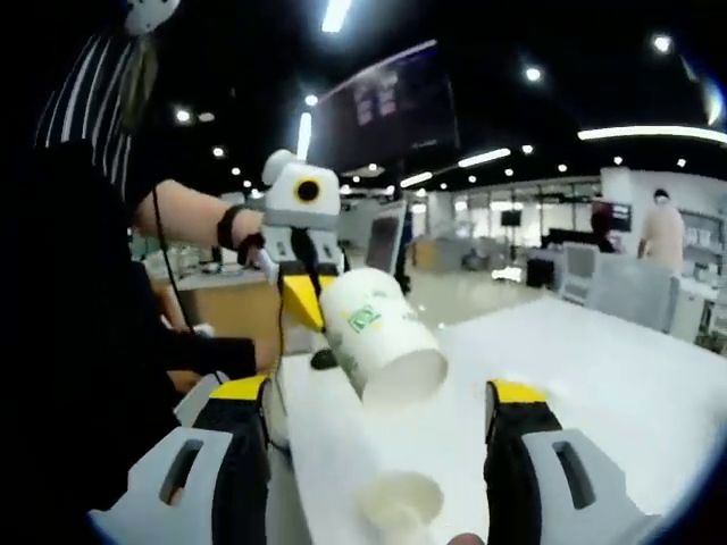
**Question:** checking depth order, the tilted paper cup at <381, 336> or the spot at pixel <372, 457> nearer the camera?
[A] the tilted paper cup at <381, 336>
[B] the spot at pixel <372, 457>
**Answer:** [A] the tilted paper cup at <381, 336>

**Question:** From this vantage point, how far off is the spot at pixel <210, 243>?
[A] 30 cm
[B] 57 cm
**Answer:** [A] 30 cm

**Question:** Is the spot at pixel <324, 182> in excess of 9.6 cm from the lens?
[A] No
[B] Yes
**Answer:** [B] Yes

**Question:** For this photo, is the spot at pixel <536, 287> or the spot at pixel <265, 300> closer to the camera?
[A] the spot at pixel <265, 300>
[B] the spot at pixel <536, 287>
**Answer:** [A] the spot at pixel <265, 300>

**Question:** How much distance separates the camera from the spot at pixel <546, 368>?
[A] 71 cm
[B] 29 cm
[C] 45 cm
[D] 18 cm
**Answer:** [C] 45 cm

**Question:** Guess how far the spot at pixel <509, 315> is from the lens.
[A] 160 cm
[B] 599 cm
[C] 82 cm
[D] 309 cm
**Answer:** [C] 82 cm

